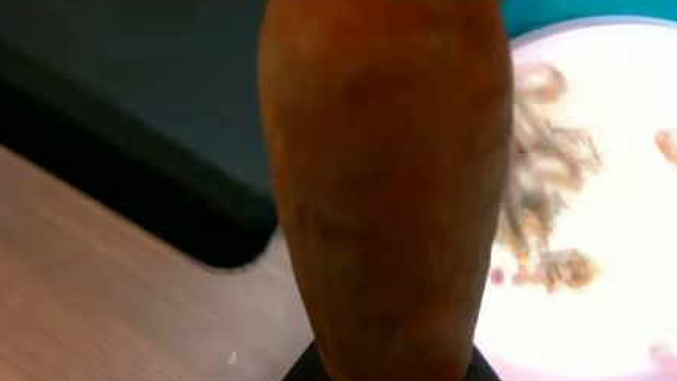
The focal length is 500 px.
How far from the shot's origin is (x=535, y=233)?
0.727ft

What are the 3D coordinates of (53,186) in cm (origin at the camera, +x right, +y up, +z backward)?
(-16.0, 0.2, -30.2)

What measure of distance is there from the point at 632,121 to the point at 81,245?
0.302 meters

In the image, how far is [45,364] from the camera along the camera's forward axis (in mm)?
343

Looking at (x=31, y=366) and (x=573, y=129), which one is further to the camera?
(x=31, y=366)

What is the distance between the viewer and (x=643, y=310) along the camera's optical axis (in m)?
0.232

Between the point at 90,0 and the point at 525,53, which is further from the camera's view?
the point at 90,0

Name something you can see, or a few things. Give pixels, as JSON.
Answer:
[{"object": "carrot", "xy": [384, 169]}]

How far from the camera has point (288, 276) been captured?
0.928 ft

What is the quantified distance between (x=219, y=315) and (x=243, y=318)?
1.5 centimetres

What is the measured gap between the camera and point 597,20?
8.00 inches

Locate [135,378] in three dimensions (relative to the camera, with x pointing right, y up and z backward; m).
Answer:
(-0.125, -0.118, -0.330)

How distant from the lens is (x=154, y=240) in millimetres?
297

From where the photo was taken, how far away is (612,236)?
218mm

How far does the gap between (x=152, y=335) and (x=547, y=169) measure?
0.812ft

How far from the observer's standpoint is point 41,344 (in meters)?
0.339

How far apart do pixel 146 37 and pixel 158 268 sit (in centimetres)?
12.8

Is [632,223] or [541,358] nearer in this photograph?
[632,223]
